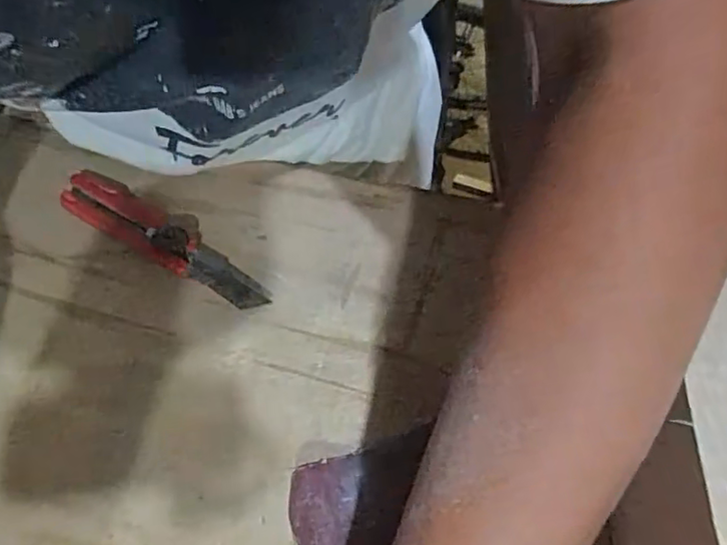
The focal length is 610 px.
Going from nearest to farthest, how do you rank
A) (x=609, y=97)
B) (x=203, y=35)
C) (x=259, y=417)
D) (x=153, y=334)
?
(x=609, y=97), (x=203, y=35), (x=259, y=417), (x=153, y=334)

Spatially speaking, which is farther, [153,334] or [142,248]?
[142,248]

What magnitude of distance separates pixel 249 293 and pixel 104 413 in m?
0.103

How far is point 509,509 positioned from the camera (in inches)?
7.22

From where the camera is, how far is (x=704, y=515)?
0.627ft

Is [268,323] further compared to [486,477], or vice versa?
[268,323]

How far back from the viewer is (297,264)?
39.2 centimetres

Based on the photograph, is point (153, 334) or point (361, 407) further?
point (153, 334)

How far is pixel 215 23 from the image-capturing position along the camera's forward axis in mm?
257

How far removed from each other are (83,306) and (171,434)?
110 millimetres

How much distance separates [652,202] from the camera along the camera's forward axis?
16.6 cm

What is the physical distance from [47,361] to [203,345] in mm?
88

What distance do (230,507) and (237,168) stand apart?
252mm

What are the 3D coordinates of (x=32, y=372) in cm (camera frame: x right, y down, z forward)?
(-18.5, 5.6, 34.2)

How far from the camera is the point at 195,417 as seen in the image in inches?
12.76

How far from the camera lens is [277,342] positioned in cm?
35.4

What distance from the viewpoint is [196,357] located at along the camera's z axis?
0.347 m

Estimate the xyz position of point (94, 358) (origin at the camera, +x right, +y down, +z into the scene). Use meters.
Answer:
(-0.153, 0.049, 0.347)

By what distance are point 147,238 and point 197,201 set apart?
0.050 m

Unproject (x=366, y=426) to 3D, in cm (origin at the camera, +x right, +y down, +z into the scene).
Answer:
(0.1, 8.0, 31.6)

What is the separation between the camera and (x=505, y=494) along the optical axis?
18.3 cm

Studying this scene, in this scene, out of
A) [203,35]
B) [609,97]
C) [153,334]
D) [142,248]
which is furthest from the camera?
[142,248]

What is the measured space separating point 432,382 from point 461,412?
135mm
